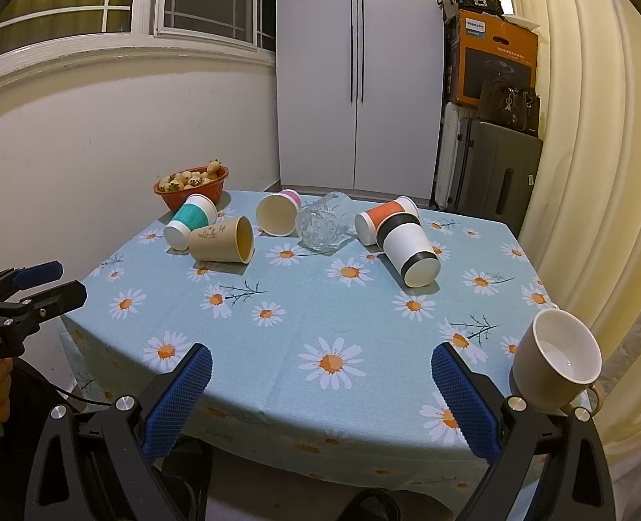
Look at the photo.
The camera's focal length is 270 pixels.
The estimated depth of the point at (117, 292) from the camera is three hundred forty-eight millimetres.
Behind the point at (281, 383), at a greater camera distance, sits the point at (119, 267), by one hundred sixty-one millimetres.
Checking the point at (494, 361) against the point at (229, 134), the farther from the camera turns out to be the point at (229, 134).
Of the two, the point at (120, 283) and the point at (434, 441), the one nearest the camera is the point at (434, 441).
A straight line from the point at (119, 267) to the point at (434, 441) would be five hundred thirty-six millimetres long.
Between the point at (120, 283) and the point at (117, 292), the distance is twenty-two millimetres.
